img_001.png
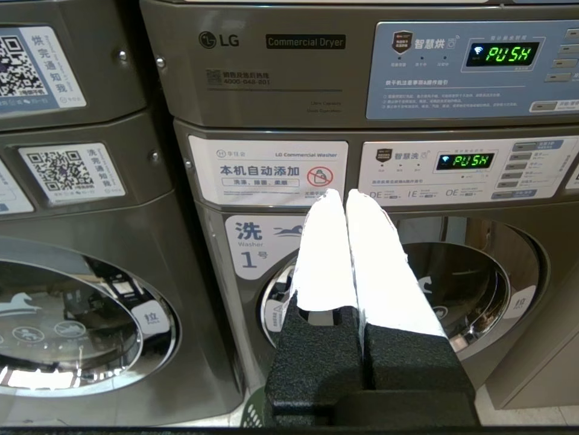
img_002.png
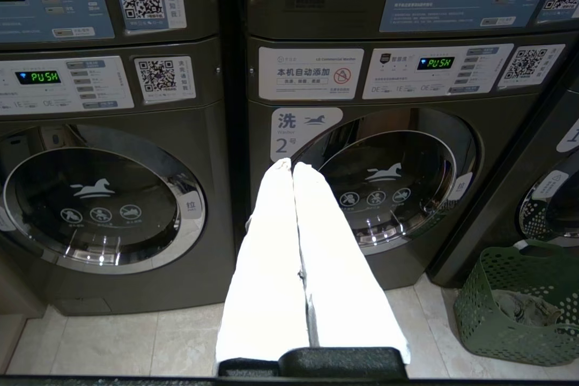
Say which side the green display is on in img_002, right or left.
left
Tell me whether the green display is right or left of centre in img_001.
right
